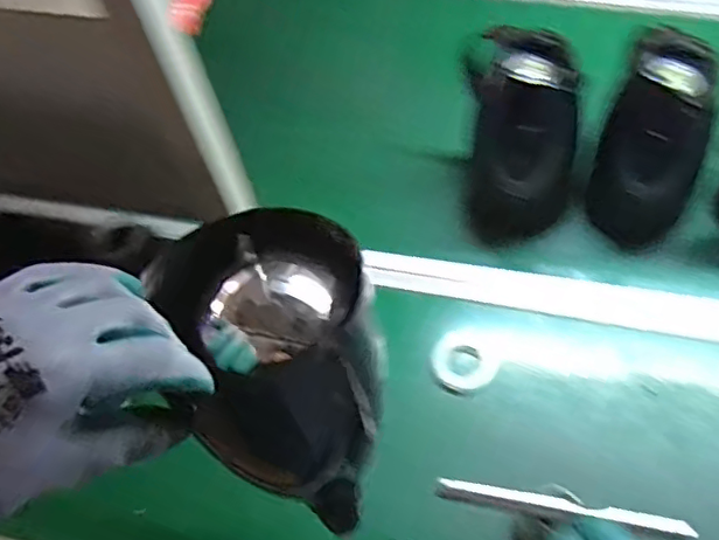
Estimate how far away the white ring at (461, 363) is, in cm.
66.5
